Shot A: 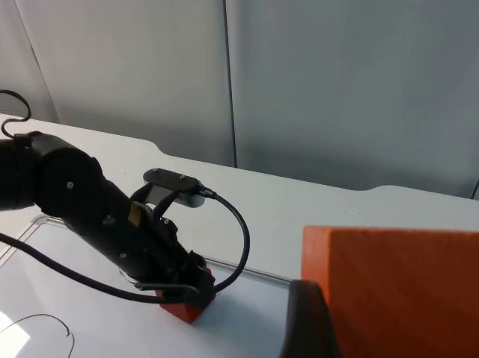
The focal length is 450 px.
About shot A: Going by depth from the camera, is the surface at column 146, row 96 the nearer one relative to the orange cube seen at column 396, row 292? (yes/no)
No
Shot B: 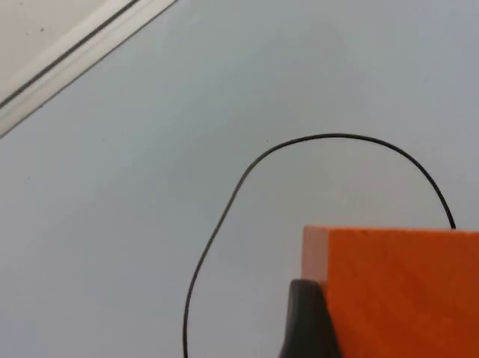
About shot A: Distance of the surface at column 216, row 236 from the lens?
65.4 cm
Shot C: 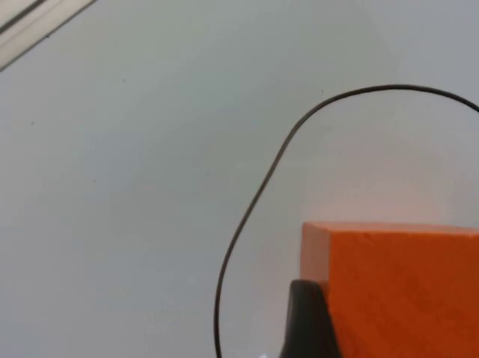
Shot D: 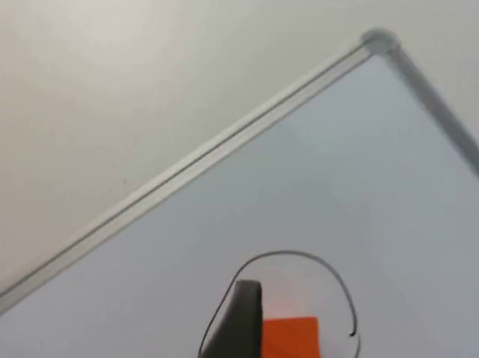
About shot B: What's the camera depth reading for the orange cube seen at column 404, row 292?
10.2 cm
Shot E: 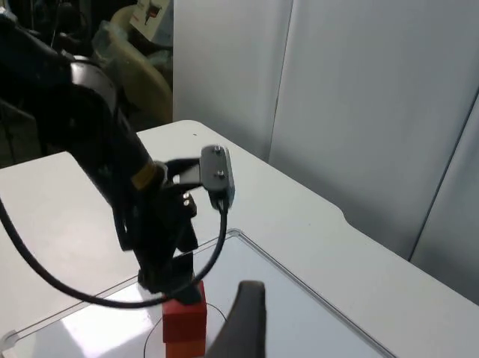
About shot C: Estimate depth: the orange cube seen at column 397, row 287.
10.3 cm
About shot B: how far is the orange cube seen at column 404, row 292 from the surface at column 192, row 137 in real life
10.9 cm
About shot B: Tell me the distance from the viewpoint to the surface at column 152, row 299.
18.2 cm
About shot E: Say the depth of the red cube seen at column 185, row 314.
50.6 cm
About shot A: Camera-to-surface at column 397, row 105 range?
66.2 cm
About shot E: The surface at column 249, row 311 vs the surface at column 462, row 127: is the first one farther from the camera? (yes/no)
No
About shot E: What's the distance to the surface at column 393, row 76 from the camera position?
77.7 cm
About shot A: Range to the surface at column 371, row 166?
74.9 cm
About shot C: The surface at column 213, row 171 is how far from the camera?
15.4 cm
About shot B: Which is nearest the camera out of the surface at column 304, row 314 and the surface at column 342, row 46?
The surface at column 304, row 314
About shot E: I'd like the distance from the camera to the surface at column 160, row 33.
195.7 cm
